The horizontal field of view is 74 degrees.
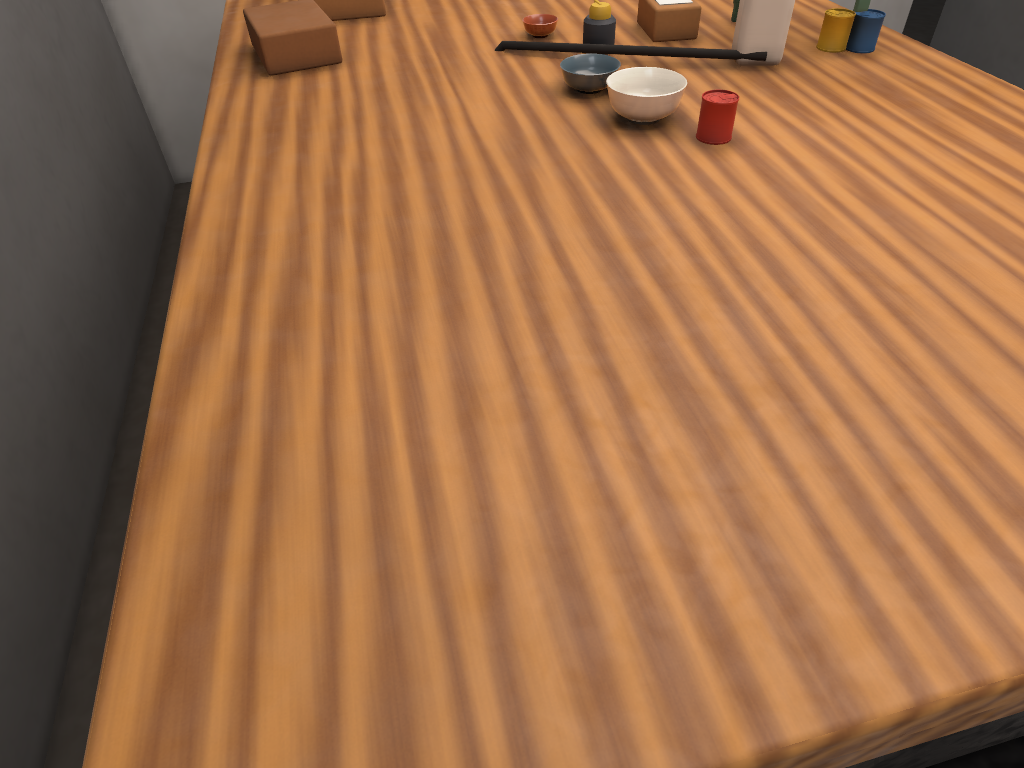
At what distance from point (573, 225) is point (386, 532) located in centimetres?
47.5

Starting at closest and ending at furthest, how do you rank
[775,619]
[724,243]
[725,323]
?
[775,619]
[725,323]
[724,243]

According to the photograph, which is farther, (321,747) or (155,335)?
(155,335)

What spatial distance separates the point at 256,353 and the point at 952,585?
2.047 feet

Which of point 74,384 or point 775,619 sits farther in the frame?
point 74,384

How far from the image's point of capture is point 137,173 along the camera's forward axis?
7.138ft

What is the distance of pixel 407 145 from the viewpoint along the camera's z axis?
1.022 meters

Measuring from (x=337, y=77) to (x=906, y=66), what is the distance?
100.2 centimetres

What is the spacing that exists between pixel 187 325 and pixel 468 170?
43.7 centimetres

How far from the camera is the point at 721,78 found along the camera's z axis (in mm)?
1173

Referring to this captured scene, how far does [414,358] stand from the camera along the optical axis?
0.670 meters

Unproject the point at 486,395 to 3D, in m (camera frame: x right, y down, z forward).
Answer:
(-0.023, 0.011, 0.629)

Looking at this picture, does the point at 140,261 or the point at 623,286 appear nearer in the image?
the point at 623,286

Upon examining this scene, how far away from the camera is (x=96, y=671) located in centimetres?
122.3

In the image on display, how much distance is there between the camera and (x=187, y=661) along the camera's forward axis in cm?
45.5

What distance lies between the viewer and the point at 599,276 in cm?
76.0

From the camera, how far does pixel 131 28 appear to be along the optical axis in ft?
7.306

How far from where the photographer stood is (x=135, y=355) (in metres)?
1.854

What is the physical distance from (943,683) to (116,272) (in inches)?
78.77

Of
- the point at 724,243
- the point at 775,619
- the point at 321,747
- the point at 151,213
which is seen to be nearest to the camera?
the point at 321,747

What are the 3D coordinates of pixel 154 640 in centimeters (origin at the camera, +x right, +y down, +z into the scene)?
(-24.4, 17.5, 46.7)

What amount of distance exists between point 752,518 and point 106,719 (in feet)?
1.514

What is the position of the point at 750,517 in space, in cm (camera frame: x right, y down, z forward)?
(18.3, 10.2, 52.3)
